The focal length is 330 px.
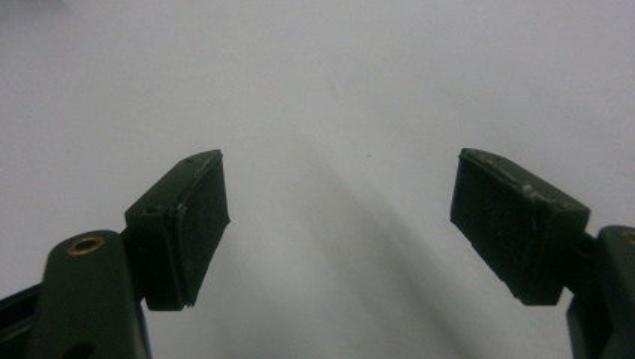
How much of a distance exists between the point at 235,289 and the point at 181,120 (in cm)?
9.6

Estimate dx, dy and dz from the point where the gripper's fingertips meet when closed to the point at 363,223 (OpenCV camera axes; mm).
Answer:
(11, 12, 25)

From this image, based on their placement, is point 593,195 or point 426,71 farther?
point 426,71

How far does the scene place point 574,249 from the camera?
71mm

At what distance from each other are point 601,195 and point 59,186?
0.25 m

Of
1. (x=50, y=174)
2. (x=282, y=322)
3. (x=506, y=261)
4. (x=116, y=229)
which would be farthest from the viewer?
(x=50, y=174)

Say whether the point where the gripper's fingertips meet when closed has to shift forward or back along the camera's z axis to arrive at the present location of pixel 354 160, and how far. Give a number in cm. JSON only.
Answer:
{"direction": "forward", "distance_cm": 3.9}

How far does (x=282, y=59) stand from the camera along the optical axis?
185 millimetres

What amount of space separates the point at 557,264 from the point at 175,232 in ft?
0.28

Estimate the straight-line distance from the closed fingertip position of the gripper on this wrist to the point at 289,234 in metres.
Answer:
0.04

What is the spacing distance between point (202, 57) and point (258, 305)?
0.480 feet

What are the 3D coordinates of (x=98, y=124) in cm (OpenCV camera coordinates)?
(-12.3, -3.1, 18.1)

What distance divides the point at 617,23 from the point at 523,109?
77 millimetres

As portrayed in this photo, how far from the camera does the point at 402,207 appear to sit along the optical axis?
138mm

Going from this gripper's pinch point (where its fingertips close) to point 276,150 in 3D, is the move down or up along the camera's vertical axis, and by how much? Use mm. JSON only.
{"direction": "up", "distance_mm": 21}

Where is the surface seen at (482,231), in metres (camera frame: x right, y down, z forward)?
(0.045, 0.014, 0.089)

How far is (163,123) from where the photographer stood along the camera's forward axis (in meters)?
0.17

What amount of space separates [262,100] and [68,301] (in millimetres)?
136

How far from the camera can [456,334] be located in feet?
0.38

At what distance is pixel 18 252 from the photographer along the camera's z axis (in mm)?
152

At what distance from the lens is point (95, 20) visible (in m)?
0.22

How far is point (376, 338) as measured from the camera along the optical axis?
0.385 feet

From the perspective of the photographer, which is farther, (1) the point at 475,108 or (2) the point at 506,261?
(1) the point at 475,108

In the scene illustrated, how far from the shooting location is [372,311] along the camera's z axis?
0.399 ft

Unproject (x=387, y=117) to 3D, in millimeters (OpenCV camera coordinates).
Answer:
(34, -30, 159)

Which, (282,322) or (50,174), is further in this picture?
(50,174)

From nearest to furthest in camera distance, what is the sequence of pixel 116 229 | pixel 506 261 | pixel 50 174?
pixel 506 261 → pixel 116 229 → pixel 50 174
